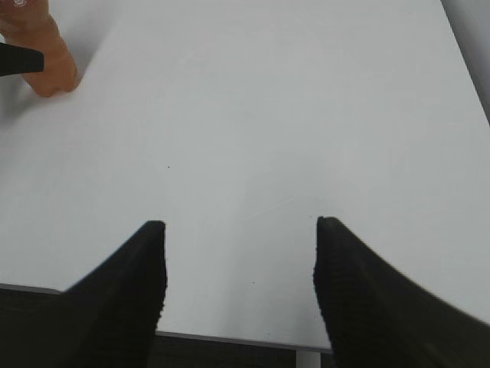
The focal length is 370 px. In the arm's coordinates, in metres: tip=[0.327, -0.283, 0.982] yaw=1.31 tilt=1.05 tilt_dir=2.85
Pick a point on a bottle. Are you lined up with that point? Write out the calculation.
Bottle: pixel (46, 61)
Where the gripper would land if lowered straight down: (224, 362)
Gap right in the picture ~ -0.205 m
Gap up in the picture ~ 0.297 m
Picture right, in the arm's axes = (cos(yaw), sin(yaw)) = (cos(1.31), sin(1.31)) = (0.258, 0.966)
Picture up, in the arm's axes = (-sin(yaw), cos(yaw)) = (-0.966, 0.258)
Move = gap right * picture right + gap up * picture up = -0.205 * (0.258, 0.966) + 0.297 * (-0.966, 0.258) = (-0.340, -0.121) m
Target = tip + move = (0.327, -0.283) + (-0.340, -0.121) = (-0.013, -0.404) m
Length of the move = sqrt((-0.340)**2 + (-0.121)**2) = 0.361 m
Lined up (within 0.02 m)? 0.361 >= 0.02, so no
